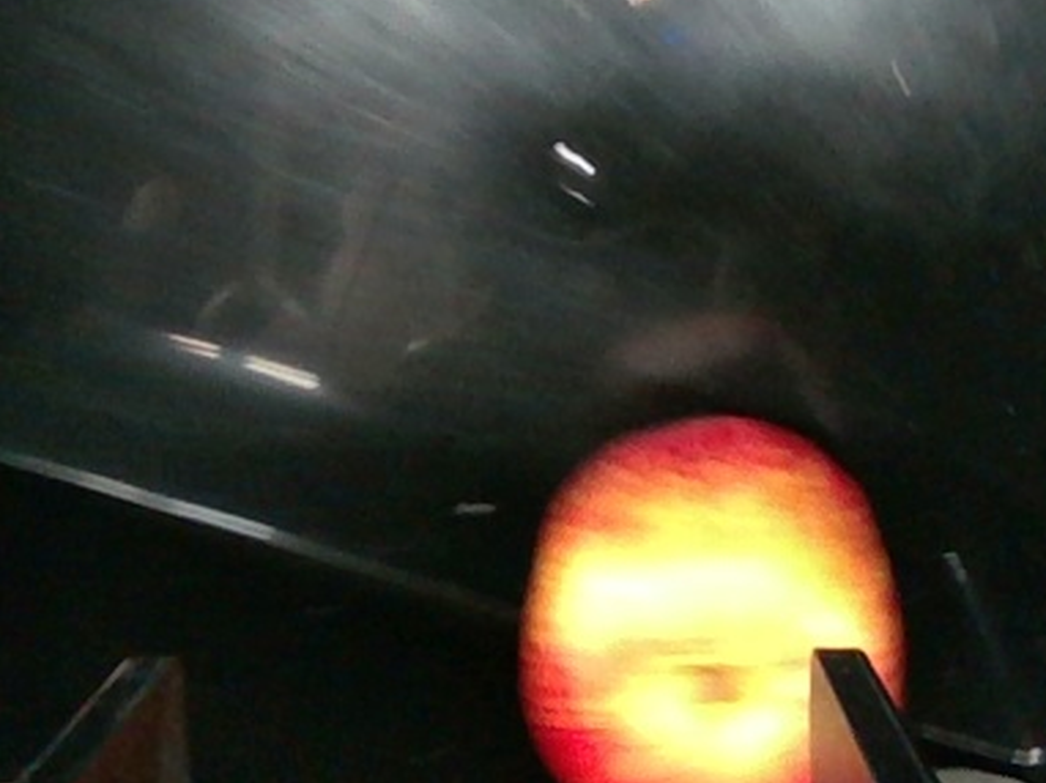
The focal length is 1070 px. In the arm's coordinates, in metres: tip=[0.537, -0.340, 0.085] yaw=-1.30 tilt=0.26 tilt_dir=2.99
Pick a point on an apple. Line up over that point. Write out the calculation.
Apple: pixel (710, 551)
Where the gripper would land: (566, 417)
Offset right in the picture ≈ 0.033 m
Offset up in the picture ≈ 0.000 m
Picture right, in the arm's axes = (cos(yaw), sin(yaw)) = (cos(-1.30), sin(-1.30)) = (0.267, -0.964)
Picture up, in the arm's axes = (-sin(yaw), cos(yaw)) = (0.964, 0.267)
Move = offset right × picture right + offset up × picture up = 0.033 × (0.267, -0.964) + 0.000 × (0.964, 0.267) = (0.009, -0.032) m
New position = tip + move = (0.537, -0.340) + (0.009, -0.032) = (0.546, -0.372) m
Length of the move = √(0.009² + (-0.032)²) = 0.033 m
Lined up before moving (within 0.02 m)? 0.033 ≥ 0.02, so no
